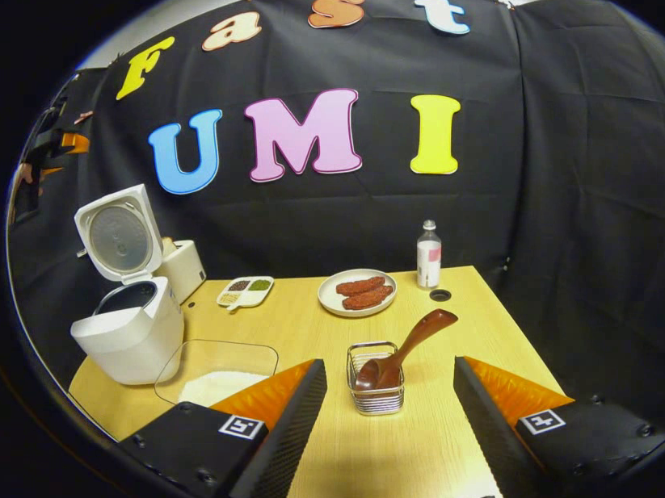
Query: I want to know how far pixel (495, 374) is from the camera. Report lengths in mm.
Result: Somewhere near 94 mm.
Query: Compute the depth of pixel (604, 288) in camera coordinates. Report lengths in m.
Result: 0.425 m, roughly.
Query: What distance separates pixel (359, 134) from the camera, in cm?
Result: The depth is 70.6 cm.
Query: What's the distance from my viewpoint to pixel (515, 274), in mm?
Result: It's 817 mm away.
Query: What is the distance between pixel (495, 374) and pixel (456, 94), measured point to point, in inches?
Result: Close to 35.2 in.
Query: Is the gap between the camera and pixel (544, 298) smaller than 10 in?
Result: no
